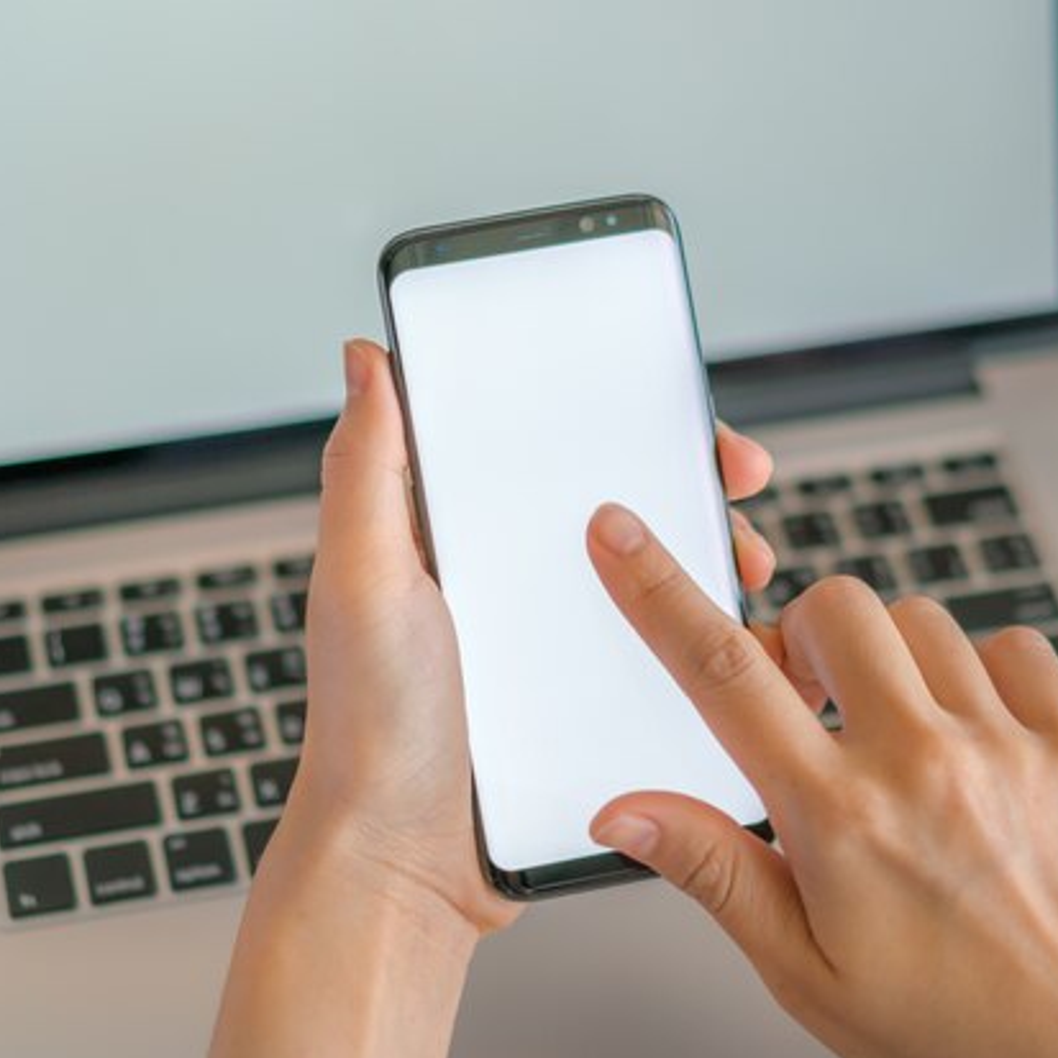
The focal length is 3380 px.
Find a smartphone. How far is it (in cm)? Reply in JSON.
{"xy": [523, 490], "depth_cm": 74.6}
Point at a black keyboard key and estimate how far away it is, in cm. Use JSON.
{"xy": [78, 815], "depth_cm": 80.1}
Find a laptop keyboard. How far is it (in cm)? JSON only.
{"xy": [224, 675], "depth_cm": 82.9}
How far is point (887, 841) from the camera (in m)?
0.690
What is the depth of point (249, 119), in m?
0.822
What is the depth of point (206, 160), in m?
0.825
